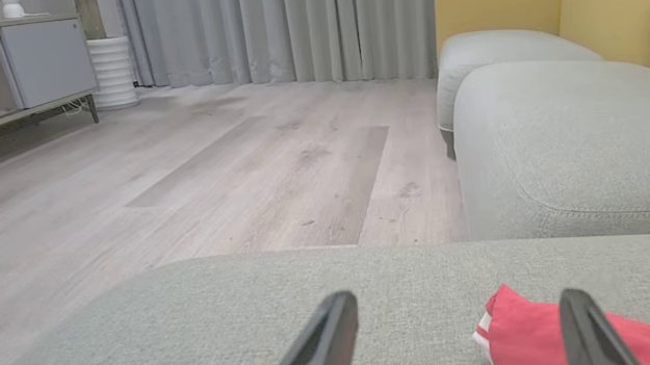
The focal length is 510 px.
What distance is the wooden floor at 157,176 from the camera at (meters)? 1.940
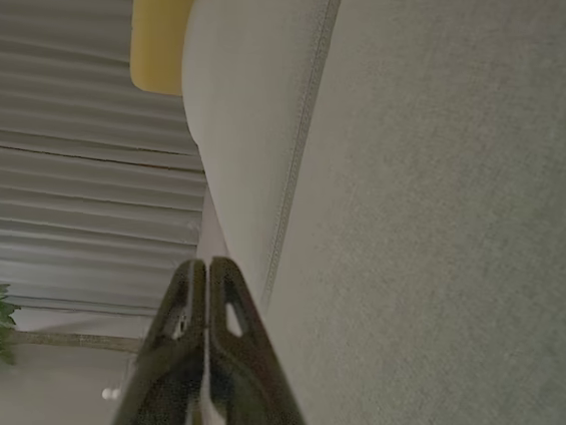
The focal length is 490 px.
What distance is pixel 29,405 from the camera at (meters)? 2.950
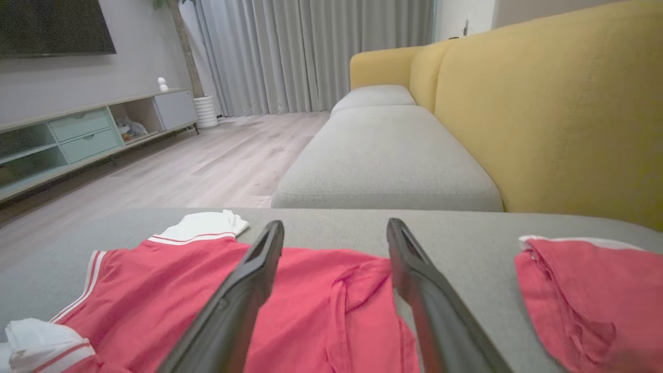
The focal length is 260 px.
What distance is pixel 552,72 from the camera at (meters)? 0.445
